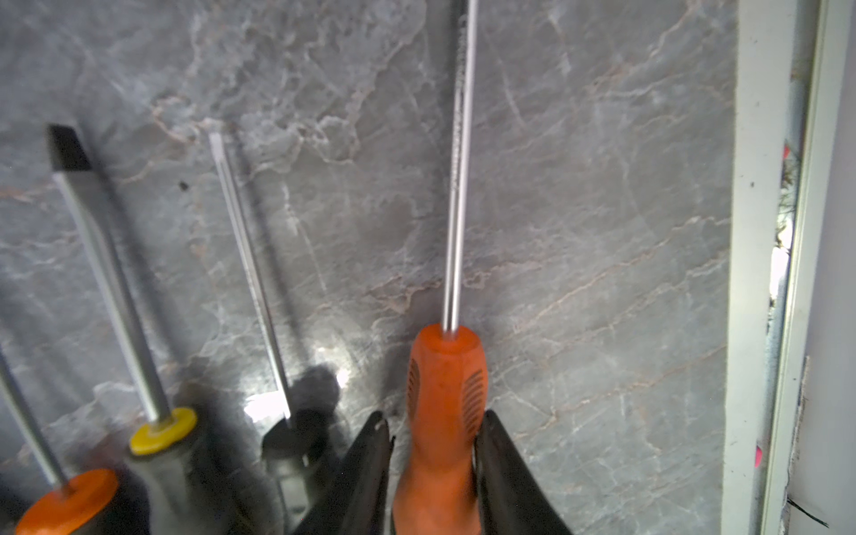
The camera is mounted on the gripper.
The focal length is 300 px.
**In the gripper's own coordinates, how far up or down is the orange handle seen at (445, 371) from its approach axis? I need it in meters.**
I'd say 0.030 meters up.

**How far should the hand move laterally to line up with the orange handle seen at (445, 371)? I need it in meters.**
From here, 0.004 meters to the right.

